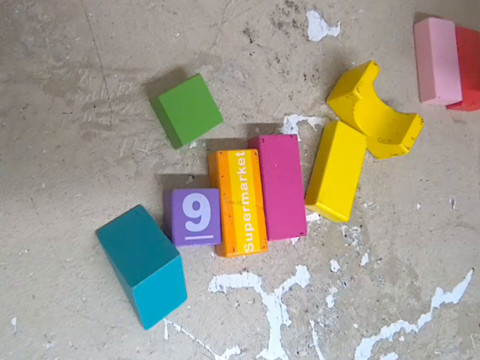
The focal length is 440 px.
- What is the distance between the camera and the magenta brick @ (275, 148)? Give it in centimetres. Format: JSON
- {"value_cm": 26.8}
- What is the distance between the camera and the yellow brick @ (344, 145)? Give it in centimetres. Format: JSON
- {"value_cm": 29.1}
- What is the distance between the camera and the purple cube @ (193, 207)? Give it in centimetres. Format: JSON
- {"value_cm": 24.2}
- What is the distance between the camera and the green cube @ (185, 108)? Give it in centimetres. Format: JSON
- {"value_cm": 24.6}
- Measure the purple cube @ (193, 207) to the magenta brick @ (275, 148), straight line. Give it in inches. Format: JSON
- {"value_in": 2.5}
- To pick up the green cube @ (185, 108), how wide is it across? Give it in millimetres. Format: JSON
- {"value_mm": 33}
